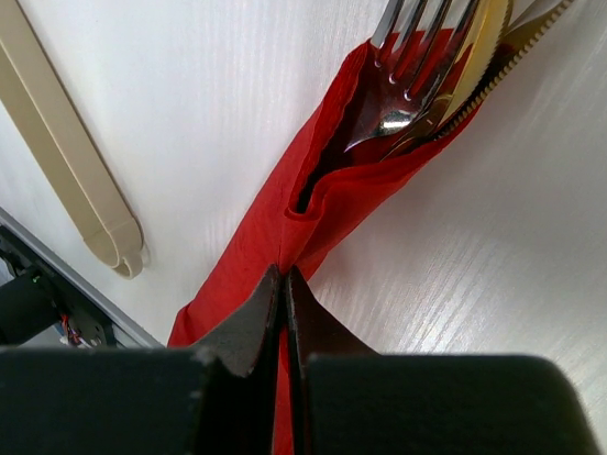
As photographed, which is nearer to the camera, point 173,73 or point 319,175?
point 319,175

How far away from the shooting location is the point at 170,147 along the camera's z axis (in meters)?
0.217

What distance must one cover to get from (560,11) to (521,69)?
0.016 metres

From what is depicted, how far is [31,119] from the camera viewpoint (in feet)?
0.894

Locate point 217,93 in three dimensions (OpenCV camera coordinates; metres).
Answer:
(-0.036, -0.056, 0.179)

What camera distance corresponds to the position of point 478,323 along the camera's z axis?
0.158 meters

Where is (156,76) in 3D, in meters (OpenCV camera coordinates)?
(-0.068, -0.070, 0.196)

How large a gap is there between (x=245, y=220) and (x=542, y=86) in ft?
0.389

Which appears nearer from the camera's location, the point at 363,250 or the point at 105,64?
the point at 363,250

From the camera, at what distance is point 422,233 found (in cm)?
15.3

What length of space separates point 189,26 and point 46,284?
1.191ft

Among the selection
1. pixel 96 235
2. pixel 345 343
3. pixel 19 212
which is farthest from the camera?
pixel 19 212

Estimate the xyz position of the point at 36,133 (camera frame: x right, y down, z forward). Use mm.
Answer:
(-176, -62, 275)

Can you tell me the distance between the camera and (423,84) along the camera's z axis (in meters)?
0.109

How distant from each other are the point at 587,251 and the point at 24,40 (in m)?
0.289

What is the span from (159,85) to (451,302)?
0.521ft

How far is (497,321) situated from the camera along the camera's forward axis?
0.153m

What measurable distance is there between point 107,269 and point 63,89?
15.4cm

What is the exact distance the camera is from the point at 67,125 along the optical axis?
250mm

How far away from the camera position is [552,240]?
0.420 ft

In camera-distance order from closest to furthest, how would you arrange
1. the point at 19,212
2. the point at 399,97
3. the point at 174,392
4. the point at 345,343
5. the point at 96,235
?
the point at 174,392
the point at 345,343
the point at 399,97
the point at 96,235
the point at 19,212

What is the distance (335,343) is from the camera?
0.082 metres

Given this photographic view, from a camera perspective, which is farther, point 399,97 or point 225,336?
point 399,97
